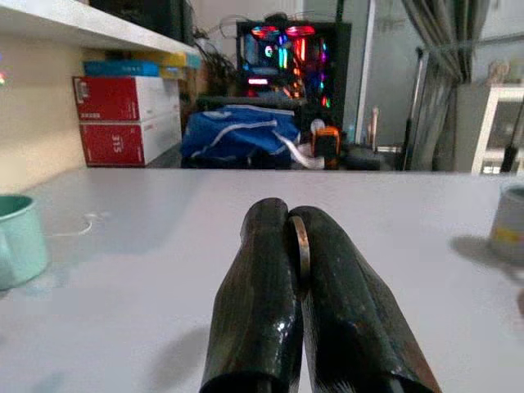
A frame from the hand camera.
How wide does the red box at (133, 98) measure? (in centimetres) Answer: 9.9
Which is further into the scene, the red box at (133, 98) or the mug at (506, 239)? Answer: red box
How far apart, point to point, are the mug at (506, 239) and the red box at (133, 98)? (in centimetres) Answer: 76.0
